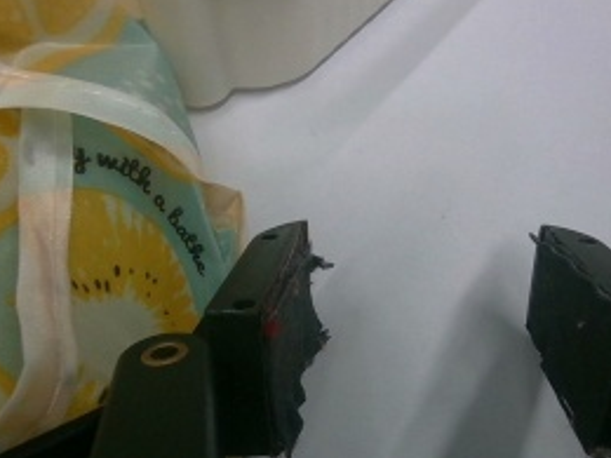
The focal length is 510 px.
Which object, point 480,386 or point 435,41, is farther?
point 435,41

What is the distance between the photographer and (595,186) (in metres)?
0.126

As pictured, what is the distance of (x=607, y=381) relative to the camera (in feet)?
0.213

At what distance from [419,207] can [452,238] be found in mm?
12

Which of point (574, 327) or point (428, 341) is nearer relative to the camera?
point (574, 327)

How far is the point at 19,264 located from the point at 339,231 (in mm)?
68

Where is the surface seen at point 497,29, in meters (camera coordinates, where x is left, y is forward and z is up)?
(-0.062, 0.160, 0.064)

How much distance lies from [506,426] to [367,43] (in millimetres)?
115

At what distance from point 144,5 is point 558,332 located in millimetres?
106

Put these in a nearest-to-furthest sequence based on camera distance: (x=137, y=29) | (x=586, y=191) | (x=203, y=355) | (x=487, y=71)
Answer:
(x=203, y=355) → (x=137, y=29) → (x=586, y=191) → (x=487, y=71)

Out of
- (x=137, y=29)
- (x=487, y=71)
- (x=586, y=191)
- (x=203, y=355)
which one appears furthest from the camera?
(x=487, y=71)

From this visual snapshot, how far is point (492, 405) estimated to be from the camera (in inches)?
3.91

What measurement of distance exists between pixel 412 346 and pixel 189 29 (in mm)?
86

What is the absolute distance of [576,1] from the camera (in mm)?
167

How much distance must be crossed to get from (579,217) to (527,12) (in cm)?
8.1

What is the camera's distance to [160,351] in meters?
0.068

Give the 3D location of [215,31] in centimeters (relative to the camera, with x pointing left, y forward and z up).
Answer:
(2.0, 12.2, 4.5)

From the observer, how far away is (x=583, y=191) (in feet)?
0.411

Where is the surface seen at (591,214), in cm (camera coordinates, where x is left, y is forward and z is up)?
(-7.3, 12.1, 0.4)

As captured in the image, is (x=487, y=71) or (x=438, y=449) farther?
(x=487, y=71)

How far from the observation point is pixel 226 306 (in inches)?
2.77

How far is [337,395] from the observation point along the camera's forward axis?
103 millimetres

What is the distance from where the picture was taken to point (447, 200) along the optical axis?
12.6 cm
